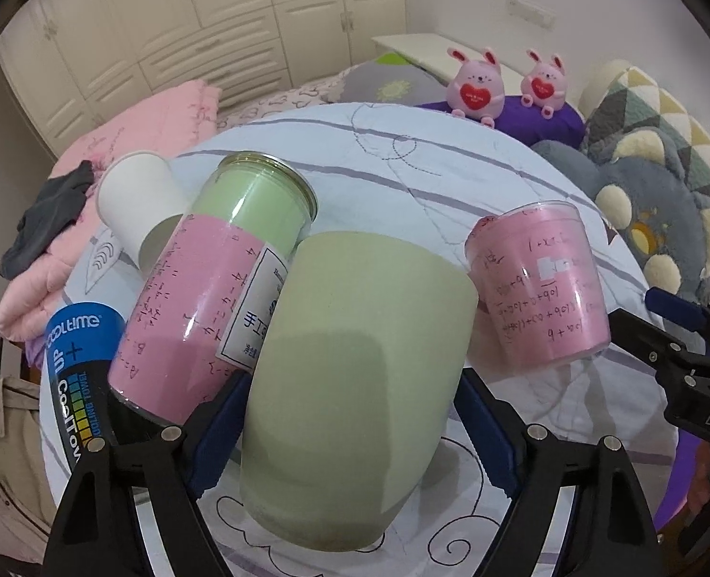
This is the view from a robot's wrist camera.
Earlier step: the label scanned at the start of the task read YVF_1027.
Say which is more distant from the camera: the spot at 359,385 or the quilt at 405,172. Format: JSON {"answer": "quilt"}
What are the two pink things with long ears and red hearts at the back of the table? They are pink rabbit figures holding red hearts.
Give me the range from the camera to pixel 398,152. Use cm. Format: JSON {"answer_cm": 21.5}
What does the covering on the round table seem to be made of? It seems to be made of fabric.
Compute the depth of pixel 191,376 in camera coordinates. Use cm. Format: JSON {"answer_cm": 9.4}
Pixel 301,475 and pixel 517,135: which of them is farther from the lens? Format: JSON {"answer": "pixel 517,135"}
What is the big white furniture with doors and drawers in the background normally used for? It is normally used for storing clothes and other household things.
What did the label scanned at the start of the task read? The label read YVF_1027.
